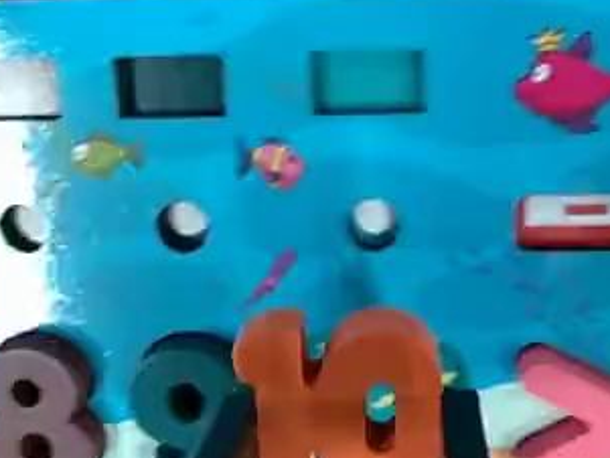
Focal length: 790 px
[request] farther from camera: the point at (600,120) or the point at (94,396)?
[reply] That would be the point at (94,396).
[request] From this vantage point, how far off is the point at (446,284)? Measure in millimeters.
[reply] I'd say 183mm.
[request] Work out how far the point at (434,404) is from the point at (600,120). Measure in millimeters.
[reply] The distance is about 71mm.
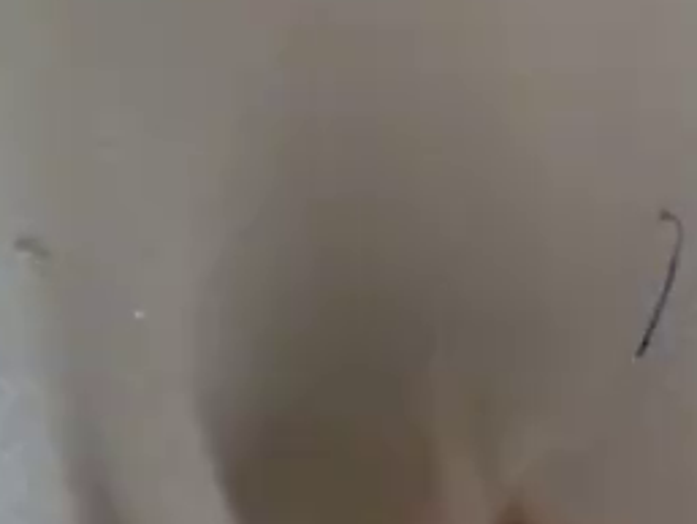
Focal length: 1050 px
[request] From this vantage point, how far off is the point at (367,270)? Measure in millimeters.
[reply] I'd say 143mm.
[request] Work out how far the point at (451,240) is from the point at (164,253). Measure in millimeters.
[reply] The distance is about 39mm.
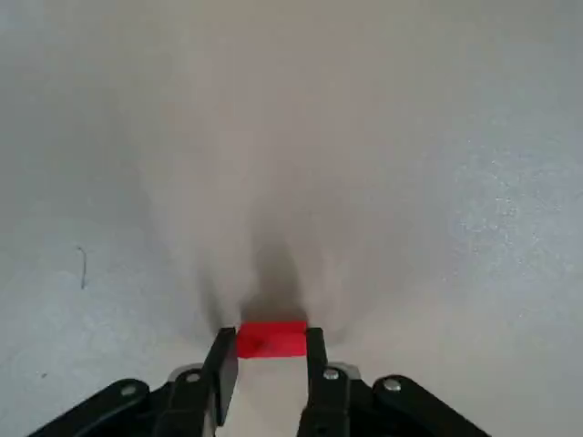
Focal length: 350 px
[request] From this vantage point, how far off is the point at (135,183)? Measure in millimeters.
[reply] I'd say 156mm.
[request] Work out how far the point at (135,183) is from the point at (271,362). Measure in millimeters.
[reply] The distance is about 104mm.
